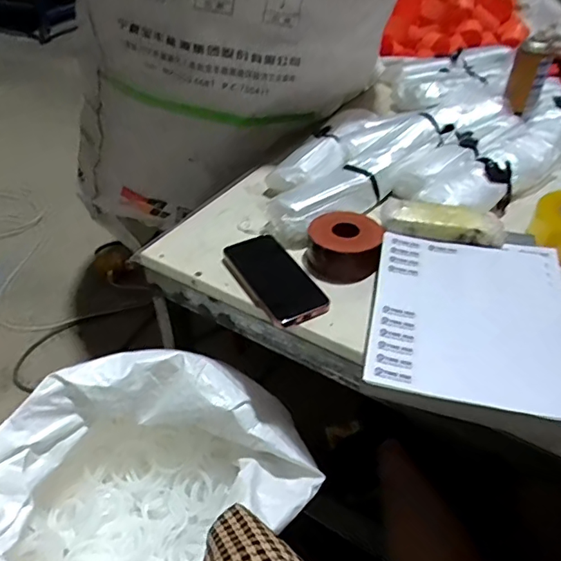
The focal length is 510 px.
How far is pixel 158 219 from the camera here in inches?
44.60

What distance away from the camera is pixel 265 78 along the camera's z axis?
910 mm

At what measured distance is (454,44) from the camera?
5.976ft

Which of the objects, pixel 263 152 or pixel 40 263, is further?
pixel 40 263

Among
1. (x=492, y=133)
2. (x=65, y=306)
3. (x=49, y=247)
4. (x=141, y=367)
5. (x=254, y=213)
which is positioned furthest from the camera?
(x=49, y=247)

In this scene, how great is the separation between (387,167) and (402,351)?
0.36m

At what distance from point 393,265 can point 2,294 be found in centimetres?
130.8

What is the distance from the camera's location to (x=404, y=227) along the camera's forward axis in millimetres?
686

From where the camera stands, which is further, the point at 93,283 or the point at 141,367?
the point at 93,283

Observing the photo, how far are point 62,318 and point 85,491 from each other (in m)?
0.86

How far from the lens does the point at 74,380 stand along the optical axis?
639 mm

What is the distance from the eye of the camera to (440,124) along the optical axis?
0.93 m

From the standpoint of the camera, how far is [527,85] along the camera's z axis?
0.93 meters

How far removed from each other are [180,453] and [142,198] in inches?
21.40

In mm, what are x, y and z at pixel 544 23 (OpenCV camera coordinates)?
(1031, -1004, 2013)

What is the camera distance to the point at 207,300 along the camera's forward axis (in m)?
0.70

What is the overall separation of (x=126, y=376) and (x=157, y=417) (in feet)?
0.26

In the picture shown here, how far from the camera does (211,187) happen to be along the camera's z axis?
105.4 centimetres

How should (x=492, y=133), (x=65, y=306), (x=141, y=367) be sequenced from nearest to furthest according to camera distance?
1. (x=141, y=367)
2. (x=492, y=133)
3. (x=65, y=306)

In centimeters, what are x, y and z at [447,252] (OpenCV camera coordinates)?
(21.7, -3.6, 67.1)

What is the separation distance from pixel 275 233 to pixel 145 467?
0.39m

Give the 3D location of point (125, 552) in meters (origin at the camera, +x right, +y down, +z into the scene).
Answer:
(-0.205, 0.361, 0.678)

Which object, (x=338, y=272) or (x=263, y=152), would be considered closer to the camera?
(x=338, y=272)
